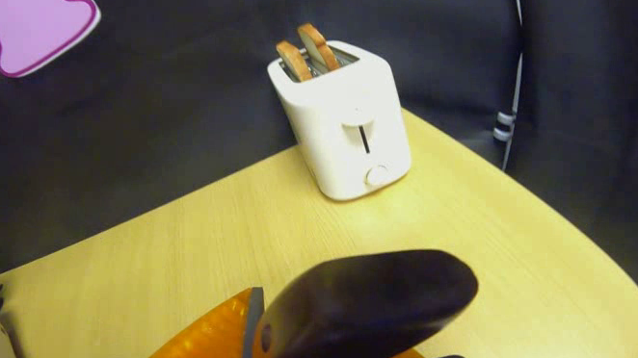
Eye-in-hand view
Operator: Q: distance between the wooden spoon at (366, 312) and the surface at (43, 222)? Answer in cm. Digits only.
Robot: 59.0
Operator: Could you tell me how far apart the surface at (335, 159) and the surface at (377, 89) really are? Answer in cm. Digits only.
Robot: 9.7
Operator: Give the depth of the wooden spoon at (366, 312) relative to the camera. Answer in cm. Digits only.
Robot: 5.7
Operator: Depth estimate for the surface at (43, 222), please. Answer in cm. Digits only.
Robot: 38.3
